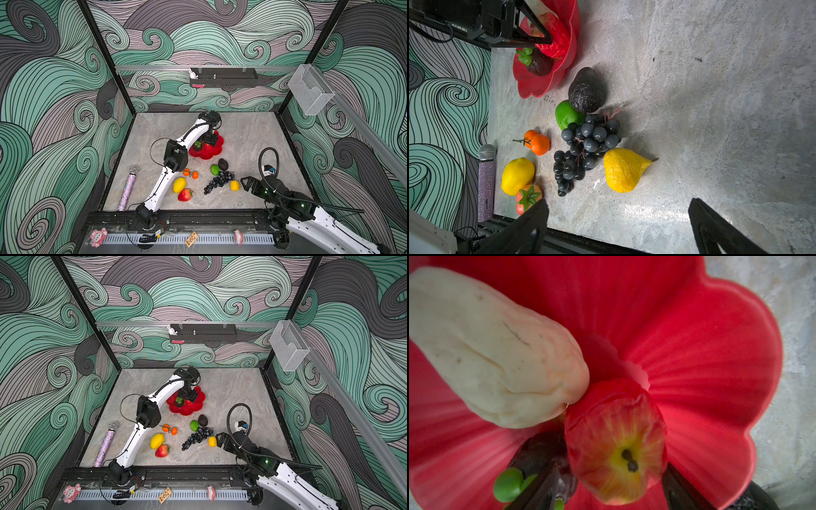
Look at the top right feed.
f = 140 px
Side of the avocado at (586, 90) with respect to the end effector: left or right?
left
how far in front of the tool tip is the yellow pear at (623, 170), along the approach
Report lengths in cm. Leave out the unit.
6.4
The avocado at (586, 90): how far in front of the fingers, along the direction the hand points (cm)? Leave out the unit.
14.8
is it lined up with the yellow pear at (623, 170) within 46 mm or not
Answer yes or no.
Yes.
